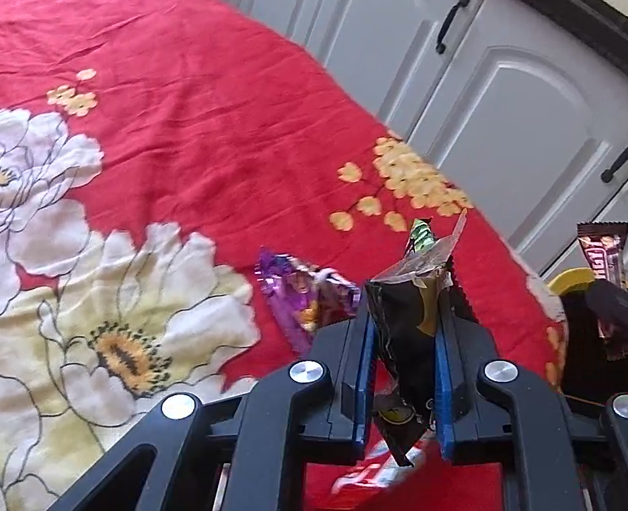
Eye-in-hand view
What is the distance between the camera and point [519, 240]? A rough figure will do.
Answer: Somewhere near 72 cm.
How far is point [188, 224] from me, looking through this camera? A rough figure will do.
Answer: Estimated at 24 cm.
Estimate the distance from the camera to point [308, 194]. A rough figure will do.
Answer: Point [308, 194] sits about 28 cm away.
Looking at this photo, is point [122, 283] or point [424, 364] farther from where the picture was taken?
Answer: I'd go with point [122, 283].
Range to point [226, 369]? A rough figure will do.
Answer: Depth: 19 cm.
Please report the distance between the lens and point [409, 129]. A rough figure will do.
Answer: 83 cm or so.
